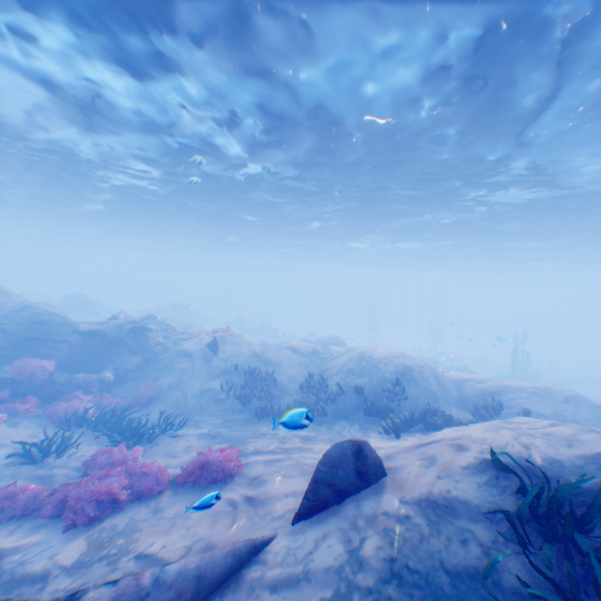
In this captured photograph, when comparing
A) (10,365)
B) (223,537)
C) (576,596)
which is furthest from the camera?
(10,365)

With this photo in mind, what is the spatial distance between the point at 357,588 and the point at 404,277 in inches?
2635

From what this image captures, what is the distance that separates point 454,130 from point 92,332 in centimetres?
1884

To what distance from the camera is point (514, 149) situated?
1336 centimetres

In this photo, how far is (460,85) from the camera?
388 inches

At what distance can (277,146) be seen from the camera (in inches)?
573

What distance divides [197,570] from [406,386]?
1003 cm

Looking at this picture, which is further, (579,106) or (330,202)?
(330,202)

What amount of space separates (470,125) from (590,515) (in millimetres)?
12969

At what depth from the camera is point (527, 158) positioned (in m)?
14.0

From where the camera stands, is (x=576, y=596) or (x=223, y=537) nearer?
(x=576, y=596)

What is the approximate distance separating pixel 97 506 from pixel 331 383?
30.3 ft

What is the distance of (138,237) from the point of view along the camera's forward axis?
1599 inches

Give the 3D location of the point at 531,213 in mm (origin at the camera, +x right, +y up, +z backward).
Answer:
(16243, 6120, -21172)

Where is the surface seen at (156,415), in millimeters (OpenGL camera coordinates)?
(-6262, -4997, -13055)

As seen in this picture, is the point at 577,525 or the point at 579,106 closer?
the point at 577,525

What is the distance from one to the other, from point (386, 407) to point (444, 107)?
36.6ft

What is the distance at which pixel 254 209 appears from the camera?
24.8 metres

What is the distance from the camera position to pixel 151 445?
10.3 meters

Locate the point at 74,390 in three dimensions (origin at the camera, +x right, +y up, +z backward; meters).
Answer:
(-9.71, -3.86, -12.92)

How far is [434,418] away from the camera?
10.2m

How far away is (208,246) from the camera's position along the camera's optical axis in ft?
145

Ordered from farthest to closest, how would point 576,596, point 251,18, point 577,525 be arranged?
1. point 251,18
2. point 577,525
3. point 576,596
